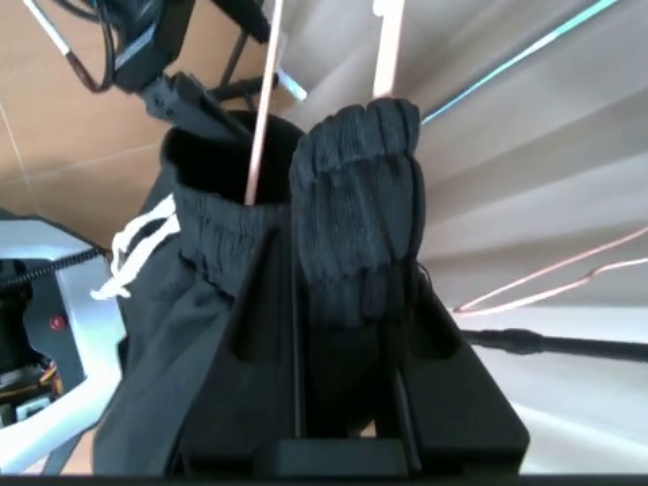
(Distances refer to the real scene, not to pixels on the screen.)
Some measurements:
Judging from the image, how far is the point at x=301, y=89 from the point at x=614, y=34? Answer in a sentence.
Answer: In the real scene, the point at x=301, y=89 and the point at x=614, y=34 are separated by 97.0cm, point to point.
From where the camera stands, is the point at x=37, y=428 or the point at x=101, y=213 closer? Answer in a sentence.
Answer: For the point at x=37, y=428 versus the point at x=101, y=213, closer to the camera is the point at x=37, y=428.
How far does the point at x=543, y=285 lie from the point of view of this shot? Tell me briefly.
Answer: The point at x=543, y=285 appears at a camera distance of 76.5cm.
